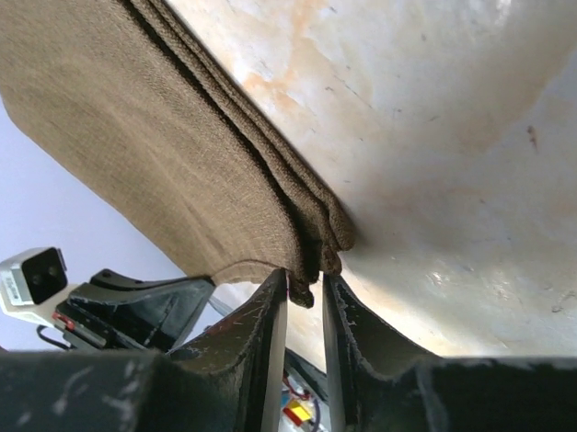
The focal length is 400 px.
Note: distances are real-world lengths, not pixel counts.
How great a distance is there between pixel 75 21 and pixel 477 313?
19.3 cm

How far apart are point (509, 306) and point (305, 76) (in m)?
0.072

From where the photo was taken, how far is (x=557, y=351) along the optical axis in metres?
0.089

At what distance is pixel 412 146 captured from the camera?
79mm

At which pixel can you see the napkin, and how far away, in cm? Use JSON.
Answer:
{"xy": [155, 133], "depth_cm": 20.4}

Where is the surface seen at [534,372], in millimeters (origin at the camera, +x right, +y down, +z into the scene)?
(20, 13, 31)

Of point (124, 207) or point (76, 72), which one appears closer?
point (76, 72)

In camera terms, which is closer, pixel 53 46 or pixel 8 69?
pixel 53 46

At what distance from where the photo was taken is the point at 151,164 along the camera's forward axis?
26.0 centimetres

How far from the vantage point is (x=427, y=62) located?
6.3 centimetres

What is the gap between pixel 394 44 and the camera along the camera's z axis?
6.6 centimetres

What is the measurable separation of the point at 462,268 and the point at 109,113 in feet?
0.721

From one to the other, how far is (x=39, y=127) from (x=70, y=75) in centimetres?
8.2

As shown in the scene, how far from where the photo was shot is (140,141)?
23.8 centimetres

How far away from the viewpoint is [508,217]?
72 millimetres

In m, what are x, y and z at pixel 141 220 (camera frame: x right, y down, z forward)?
(-0.112, 0.003, 0.311)

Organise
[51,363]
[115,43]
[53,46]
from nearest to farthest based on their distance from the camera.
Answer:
1. [51,363]
2. [115,43]
3. [53,46]

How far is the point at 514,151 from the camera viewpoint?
6.2 centimetres
